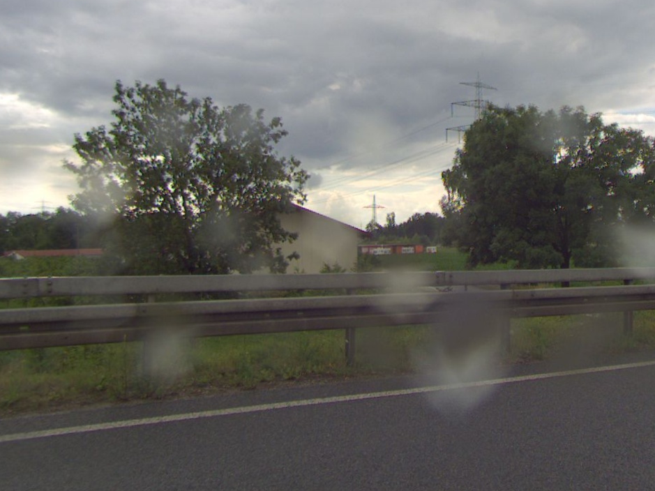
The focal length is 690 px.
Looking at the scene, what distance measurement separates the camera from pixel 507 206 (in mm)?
38241

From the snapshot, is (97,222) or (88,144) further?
(97,222)

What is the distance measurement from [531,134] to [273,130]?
13.3 meters

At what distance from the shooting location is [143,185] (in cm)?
2597

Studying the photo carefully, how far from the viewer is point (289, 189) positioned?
26220mm

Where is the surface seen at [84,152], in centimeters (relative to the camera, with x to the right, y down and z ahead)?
(-961, -360, 2839)

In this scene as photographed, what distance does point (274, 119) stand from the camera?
27.1 m

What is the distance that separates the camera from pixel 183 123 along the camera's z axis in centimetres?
2965

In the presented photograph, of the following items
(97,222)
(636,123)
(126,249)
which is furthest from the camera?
(636,123)

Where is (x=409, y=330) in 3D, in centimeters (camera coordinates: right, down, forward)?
(117, 114, 965)

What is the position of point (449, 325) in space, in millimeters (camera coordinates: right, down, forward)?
(1734, 1088, 9648)

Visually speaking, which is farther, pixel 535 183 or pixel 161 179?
pixel 535 183

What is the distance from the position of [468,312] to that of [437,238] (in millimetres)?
30681

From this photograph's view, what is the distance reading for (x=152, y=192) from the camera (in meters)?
25.0

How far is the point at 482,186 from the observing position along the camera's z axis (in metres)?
33.6

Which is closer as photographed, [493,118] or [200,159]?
[200,159]

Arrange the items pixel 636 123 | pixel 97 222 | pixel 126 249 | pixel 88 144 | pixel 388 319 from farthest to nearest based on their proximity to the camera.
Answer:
pixel 636 123, pixel 126 249, pixel 97 222, pixel 88 144, pixel 388 319

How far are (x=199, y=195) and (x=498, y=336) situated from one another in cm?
2298

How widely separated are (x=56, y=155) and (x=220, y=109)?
6.08 meters

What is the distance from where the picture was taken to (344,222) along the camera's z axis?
242ft

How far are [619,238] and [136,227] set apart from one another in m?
24.8

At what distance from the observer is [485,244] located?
3511 centimetres

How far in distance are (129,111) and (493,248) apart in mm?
17281
